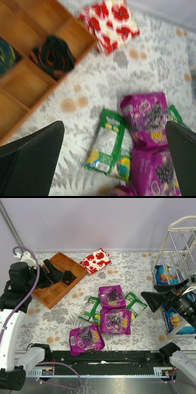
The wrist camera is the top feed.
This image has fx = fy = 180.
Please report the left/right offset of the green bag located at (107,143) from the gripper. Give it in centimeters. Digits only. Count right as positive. -2.4
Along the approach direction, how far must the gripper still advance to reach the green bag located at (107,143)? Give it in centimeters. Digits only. 12.1
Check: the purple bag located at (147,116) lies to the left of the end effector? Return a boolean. false
